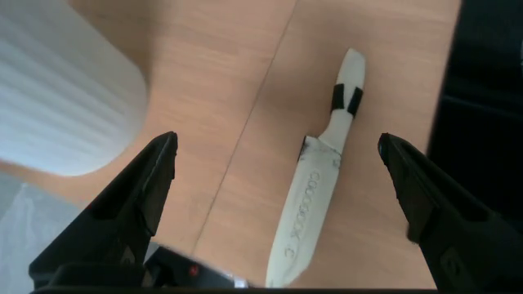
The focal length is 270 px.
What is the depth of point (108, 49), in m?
0.264
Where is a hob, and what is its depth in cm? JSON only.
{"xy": [486, 73], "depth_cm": 28.1}
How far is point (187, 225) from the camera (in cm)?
27.4
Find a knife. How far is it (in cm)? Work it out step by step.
Position in the image: (309, 211)
Edges: (297, 164), (337, 176)
Size in the image = √((337 - 297)² + (176 - 164)²) = 42 px
Actual size ≈ 4.0 cm
Distance from the camera = focal length · actual size / size in the image = 270 · 4.0 / 42 = 25.7 cm
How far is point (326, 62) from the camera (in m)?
0.307
